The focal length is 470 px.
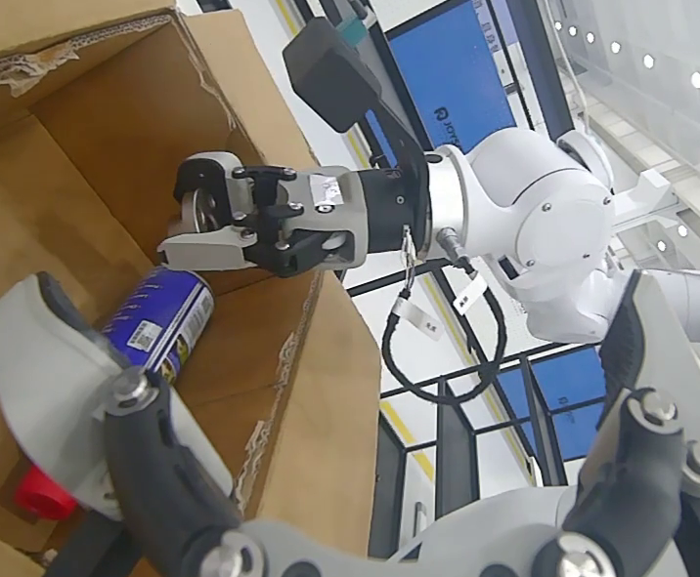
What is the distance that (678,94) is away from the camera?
16.073 ft

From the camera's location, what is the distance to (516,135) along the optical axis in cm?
31.9

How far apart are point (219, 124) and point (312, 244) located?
0.158 m

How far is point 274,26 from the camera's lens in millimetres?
2638

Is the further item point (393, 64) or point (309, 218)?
point (393, 64)

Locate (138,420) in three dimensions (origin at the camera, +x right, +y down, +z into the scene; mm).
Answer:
(-36, 22, 85)

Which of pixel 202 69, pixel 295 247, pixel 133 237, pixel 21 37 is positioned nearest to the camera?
pixel 21 37

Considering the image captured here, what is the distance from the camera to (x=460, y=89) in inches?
111.96

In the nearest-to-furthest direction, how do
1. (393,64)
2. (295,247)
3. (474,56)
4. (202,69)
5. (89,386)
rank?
(89,386), (295,247), (202,69), (393,64), (474,56)

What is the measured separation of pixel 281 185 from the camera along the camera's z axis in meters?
0.303

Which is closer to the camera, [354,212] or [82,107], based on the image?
[354,212]

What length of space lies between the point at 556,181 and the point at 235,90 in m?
0.258

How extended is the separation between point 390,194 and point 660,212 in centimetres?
607.9

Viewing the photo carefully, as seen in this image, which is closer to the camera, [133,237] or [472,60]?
[133,237]

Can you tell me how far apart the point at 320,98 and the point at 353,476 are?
263 millimetres

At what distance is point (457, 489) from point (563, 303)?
1.441m

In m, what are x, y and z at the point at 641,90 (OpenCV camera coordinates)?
(3.696, -2.515, 5.360)

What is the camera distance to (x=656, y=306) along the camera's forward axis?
0.320 ft

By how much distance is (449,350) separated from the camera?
11.458 feet

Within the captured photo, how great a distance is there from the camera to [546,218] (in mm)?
283

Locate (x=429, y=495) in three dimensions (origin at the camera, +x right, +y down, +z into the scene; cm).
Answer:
(39.5, 102.6, 234.4)

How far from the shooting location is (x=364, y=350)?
0.443 meters

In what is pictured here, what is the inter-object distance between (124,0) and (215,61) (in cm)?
9.6
